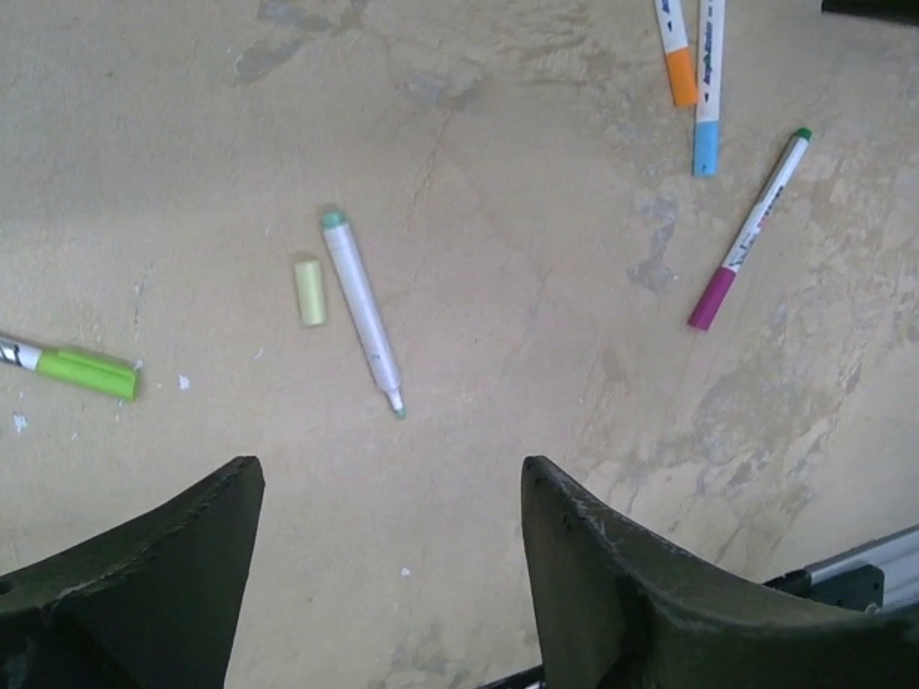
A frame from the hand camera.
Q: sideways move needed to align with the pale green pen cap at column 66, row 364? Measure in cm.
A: Left: 14.9 centimetres
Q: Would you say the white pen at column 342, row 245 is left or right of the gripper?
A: Left
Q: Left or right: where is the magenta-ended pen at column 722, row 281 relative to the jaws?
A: Right
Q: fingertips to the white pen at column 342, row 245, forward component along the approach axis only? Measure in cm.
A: About 16.5 centimetres
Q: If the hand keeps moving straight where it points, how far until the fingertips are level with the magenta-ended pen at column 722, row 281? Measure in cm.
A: About 21.9 centimetres
